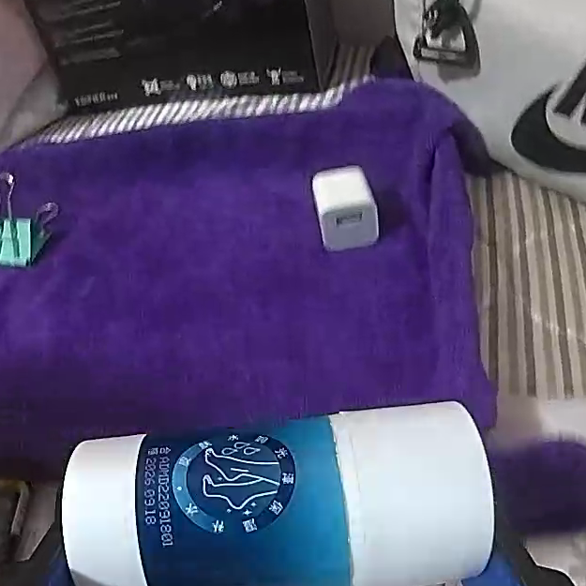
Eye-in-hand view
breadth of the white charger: 3 cm.
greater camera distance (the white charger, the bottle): The white charger.
